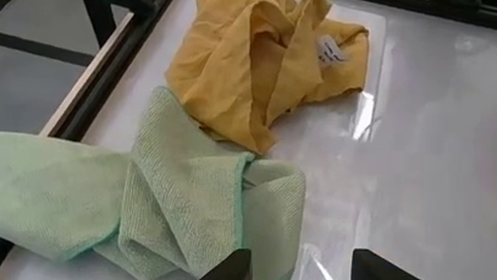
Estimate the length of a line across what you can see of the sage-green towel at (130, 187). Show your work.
True span ≈ 16.1 cm
Endpoints: (112, 261), (155, 89)
Span in the image = √((155 - 112)² + (261 - 89)²) = 177 px
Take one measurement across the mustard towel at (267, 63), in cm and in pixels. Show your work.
True span ≈ 17.8 cm
Endpoints: (188, 31), (342, 93)
Span in the image = √((342 - 188)² + (93 - 31)²) = 166 px
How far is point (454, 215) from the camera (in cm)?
38.8
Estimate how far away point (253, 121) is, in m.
0.39
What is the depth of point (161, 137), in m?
0.34
